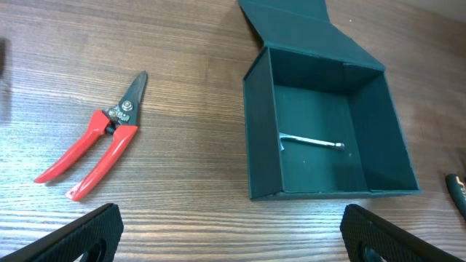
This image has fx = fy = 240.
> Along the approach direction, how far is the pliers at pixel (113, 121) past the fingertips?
Looks like 7.0 in.
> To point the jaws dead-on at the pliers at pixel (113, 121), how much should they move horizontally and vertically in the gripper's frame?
The gripper should go 5.4 in left and 1.4 in down.
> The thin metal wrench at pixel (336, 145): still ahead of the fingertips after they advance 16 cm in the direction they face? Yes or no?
Yes.
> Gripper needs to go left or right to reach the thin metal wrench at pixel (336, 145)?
Confirmed: right.
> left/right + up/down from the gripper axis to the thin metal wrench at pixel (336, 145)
Shift 6.2 in right and 4.2 in down.
